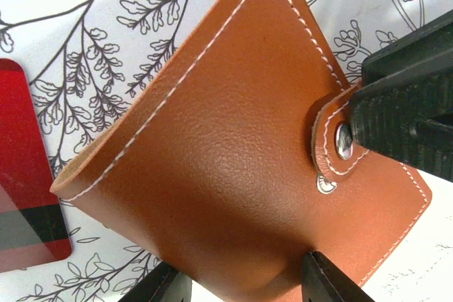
The straight-line distance between the gripper tips and the glossy red card at (x=10, y=232) is 6.7 cm.
